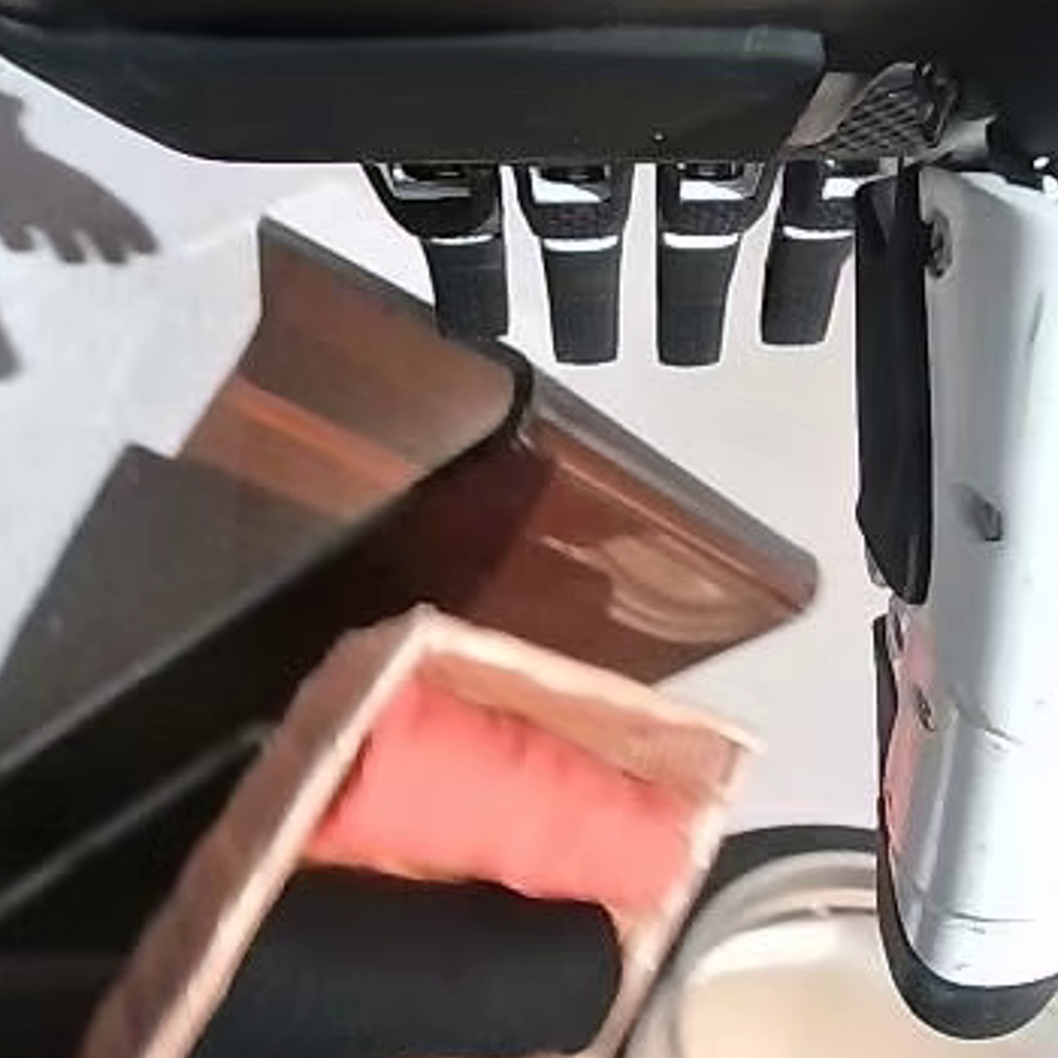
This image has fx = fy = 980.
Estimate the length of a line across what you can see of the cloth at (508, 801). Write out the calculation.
Actual size ≈ 7.1 cm
Opposite edges: (495, 878), (522, 720)
Apparent size = √((522 - 495)² + (878 - 720)²) = 160 px
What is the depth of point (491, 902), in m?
0.424
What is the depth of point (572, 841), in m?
0.445
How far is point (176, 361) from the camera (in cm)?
58.4
